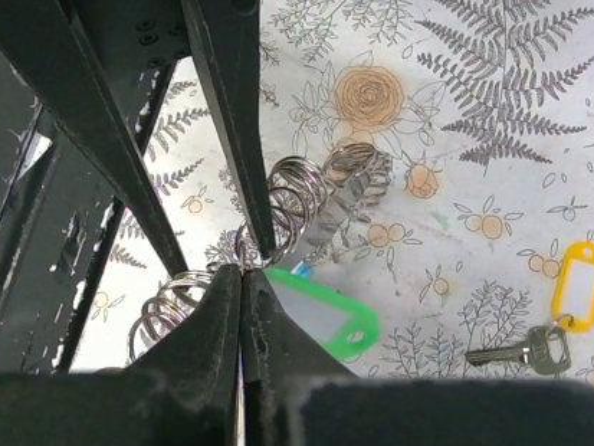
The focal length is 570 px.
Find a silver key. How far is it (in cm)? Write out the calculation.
Position in the image: (532, 353)
Edges: (473, 350), (568, 350)
Span in the image = 568 − 473 = 95 px
True span ≈ 4.8 cm
Distance from the camera = focal length × true span ÷ span in the image = 570 × 4.8 ÷ 95 = 28.8 cm
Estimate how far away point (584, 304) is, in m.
0.29
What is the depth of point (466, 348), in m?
0.29
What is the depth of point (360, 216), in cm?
30.9
